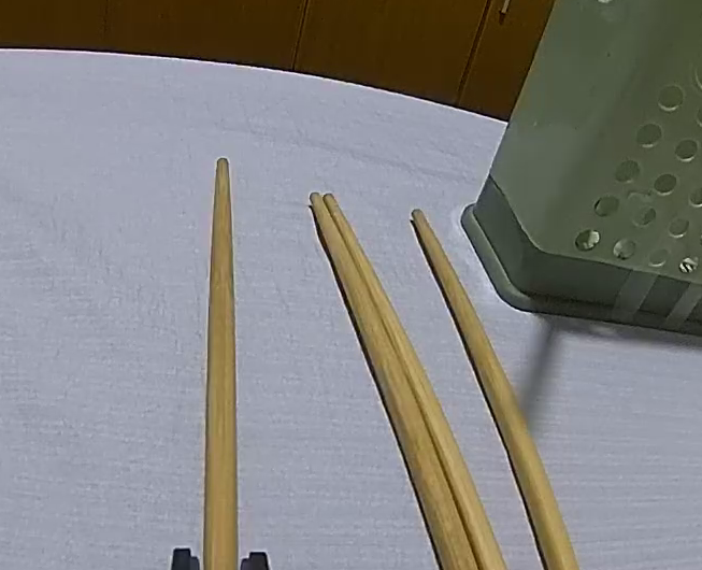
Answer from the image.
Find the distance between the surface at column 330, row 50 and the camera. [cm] 133.8cm
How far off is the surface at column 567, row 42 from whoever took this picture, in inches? 7.8in
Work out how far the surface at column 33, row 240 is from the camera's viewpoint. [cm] 18.5cm
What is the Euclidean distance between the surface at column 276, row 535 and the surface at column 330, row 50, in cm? 132.4cm
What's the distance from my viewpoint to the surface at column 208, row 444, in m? 0.146m
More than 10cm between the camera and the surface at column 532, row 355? yes
